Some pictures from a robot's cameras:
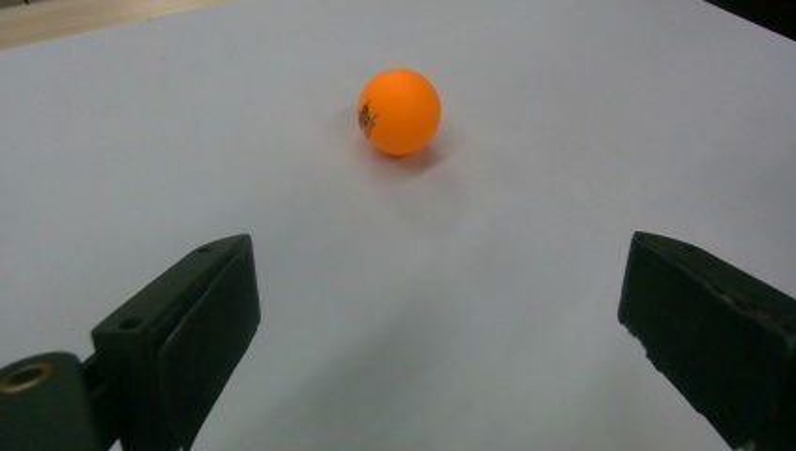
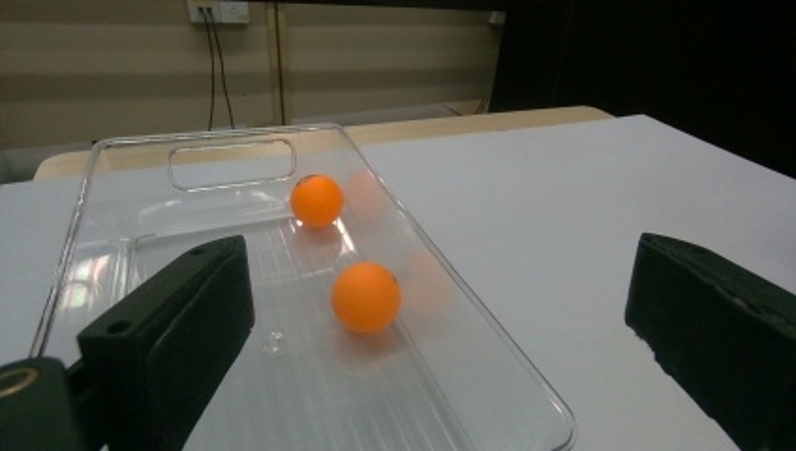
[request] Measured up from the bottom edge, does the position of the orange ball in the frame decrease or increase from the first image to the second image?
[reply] decrease
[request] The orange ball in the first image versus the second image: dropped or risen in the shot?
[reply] risen
